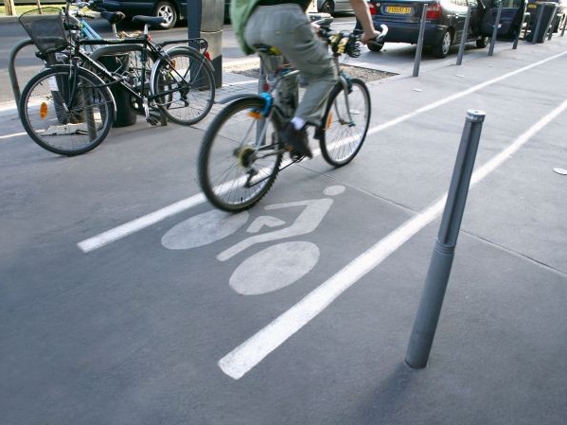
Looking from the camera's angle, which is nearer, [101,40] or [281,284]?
[281,284]

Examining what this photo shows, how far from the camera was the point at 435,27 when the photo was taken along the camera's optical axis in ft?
34.3

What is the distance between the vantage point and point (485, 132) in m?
5.68

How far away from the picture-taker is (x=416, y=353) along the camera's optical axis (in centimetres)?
213

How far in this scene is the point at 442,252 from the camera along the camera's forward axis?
6.15ft

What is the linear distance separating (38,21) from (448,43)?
9.53 metres

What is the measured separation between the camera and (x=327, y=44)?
3571 mm

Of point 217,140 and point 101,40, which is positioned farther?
point 101,40

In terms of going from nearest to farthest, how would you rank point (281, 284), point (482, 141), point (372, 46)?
point (281, 284) → point (482, 141) → point (372, 46)

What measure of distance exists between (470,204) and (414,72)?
556 cm

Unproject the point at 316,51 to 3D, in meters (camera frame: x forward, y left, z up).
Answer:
(3.21, -0.23, 1.11)

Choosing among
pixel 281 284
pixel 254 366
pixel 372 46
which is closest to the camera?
pixel 254 366

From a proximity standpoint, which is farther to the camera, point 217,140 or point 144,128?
point 144,128

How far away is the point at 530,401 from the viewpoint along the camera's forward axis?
203 cm

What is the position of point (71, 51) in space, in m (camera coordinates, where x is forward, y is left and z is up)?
(4.36, 1.96, 1.49)

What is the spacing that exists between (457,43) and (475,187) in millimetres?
9164

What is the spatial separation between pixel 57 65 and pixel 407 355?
151 inches

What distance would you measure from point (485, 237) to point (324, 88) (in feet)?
5.19

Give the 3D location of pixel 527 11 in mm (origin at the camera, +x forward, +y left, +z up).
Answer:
(15068, -7931, 6516)

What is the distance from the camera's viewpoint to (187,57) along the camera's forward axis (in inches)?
215

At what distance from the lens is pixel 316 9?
17.0 metres

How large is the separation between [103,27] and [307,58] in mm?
12126

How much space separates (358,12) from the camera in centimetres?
350
